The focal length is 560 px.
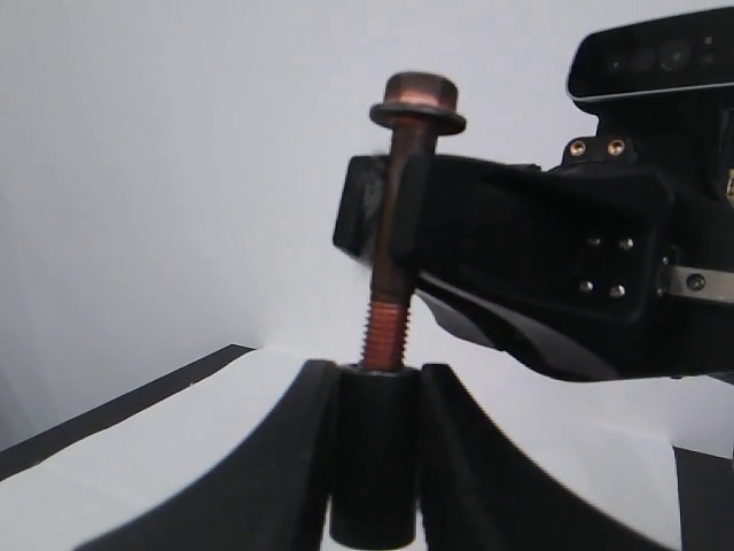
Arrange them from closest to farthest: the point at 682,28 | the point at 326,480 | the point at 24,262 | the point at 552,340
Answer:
the point at 326,480 → the point at 552,340 → the point at 682,28 → the point at 24,262

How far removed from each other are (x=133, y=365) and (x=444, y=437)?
1.077 meters

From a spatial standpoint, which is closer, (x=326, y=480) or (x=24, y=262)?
(x=326, y=480)

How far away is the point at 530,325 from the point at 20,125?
1163 millimetres

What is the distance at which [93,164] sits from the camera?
996 mm

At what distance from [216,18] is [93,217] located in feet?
1.408

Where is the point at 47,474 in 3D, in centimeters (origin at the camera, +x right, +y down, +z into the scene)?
(-31.6, 22.1, 56.4)

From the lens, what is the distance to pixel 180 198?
93.4cm

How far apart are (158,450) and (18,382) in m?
0.778

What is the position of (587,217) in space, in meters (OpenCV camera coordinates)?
(0.055, -0.008, 0.143)

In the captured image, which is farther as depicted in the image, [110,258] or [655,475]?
[110,258]

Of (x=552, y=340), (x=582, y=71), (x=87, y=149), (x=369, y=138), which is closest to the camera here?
(x=552, y=340)

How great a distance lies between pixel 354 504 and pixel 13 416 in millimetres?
1385

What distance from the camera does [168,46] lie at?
2.898ft

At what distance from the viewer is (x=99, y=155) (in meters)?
0.987

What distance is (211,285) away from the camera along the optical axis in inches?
37.20

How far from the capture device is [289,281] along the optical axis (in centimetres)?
88.2

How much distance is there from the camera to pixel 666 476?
23.58 inches

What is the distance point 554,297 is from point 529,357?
0.035 meters

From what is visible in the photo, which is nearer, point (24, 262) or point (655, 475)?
point (655, 475)

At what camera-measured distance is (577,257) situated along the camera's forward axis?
14.4 centimetres

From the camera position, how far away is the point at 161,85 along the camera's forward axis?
2.966 ft

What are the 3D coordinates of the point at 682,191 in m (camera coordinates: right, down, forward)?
(0.081, -0.015, 0.148)
